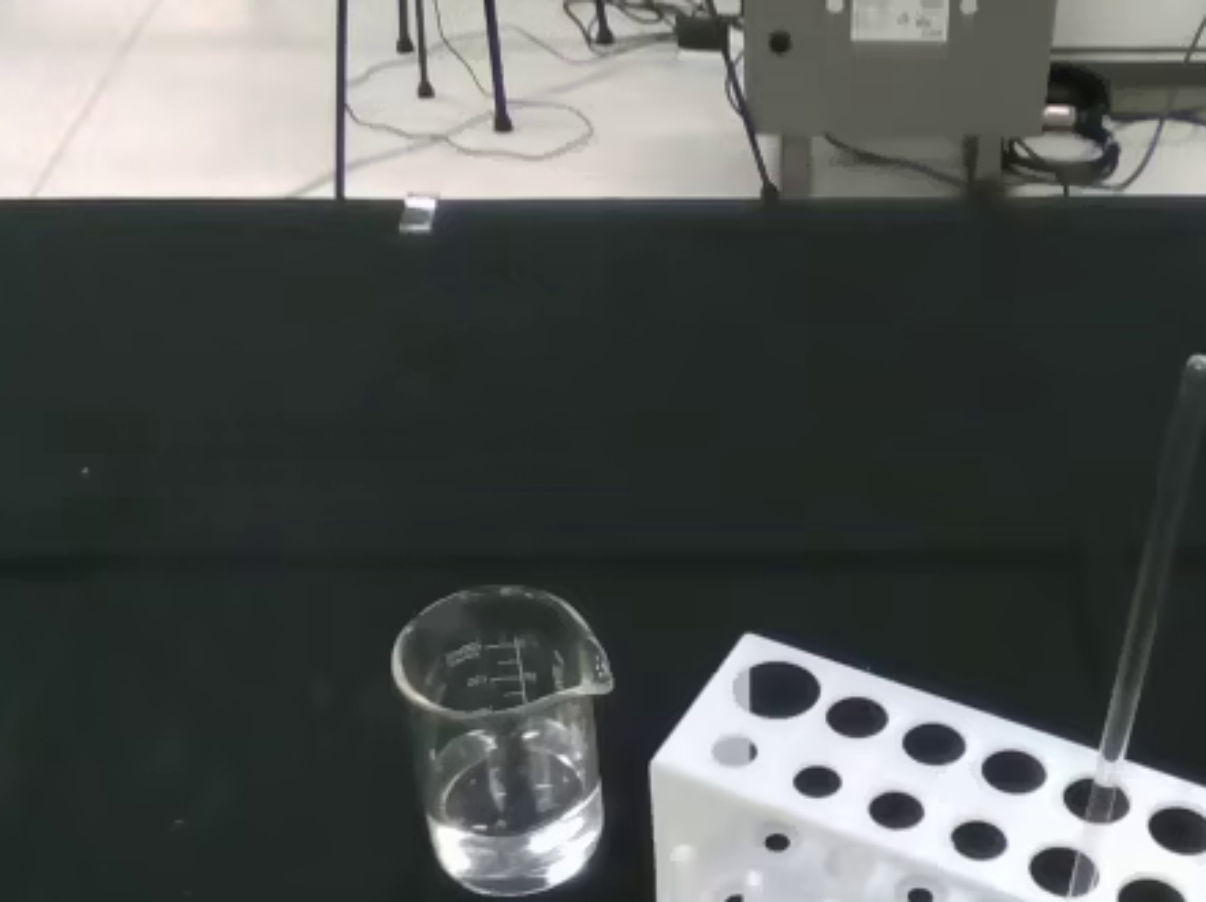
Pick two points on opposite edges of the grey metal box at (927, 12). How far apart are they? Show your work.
Physical size ≈ 43.1 cm
Endpoints: (745, 12), (1051, 12)
Size in pixels = 1051 - 745 = 306 px
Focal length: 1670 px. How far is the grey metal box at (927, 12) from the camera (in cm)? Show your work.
Distance = focal length · physical size / size in pixels = 1670 · 43.1 / 306 = 235.2 cm
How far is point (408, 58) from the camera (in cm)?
289.8
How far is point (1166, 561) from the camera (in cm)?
49.7
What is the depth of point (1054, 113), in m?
2.68
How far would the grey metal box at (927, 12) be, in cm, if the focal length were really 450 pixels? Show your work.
Distance = focal length · physical size / size in pixels = 450 · 43.1 / 306 = 63.4 cm
